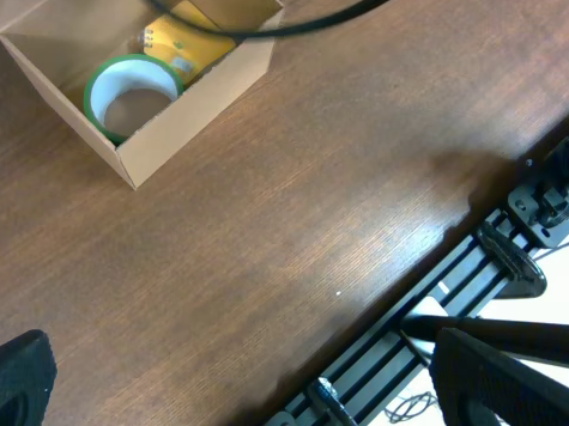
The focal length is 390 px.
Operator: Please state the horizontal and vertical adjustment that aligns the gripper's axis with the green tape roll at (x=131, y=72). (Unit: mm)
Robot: 111 left; 28 up
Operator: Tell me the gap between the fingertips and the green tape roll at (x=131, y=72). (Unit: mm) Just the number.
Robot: 340
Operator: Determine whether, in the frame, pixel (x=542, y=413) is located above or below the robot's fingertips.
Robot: below
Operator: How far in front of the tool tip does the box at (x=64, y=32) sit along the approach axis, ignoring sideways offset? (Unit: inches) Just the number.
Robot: 12.1
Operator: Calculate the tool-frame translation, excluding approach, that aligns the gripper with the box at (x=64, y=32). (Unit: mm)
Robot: 163 left; 64 up
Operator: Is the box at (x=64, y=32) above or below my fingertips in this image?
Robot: above
